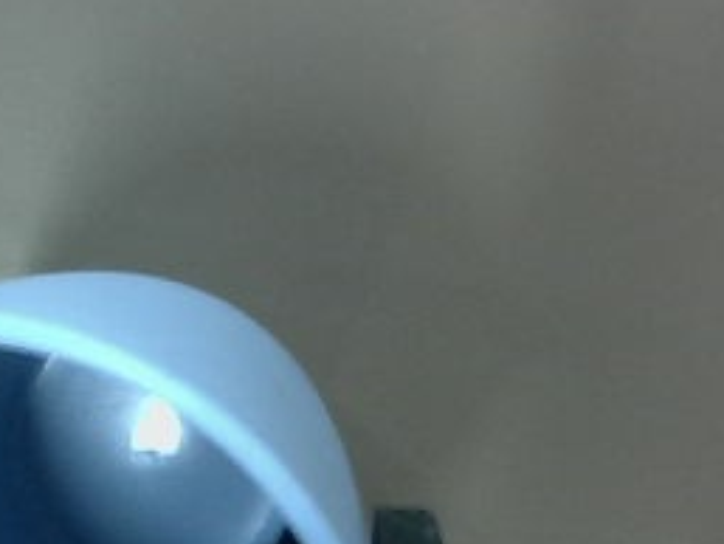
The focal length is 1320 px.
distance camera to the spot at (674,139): 23 cm.
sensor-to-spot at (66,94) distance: 22 cm.
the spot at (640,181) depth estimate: 23 cm.
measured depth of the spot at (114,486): 22 cm.
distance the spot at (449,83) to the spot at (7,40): 7 cm.
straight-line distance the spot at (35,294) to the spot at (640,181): 11 cm.
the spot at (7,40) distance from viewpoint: 22 cm.
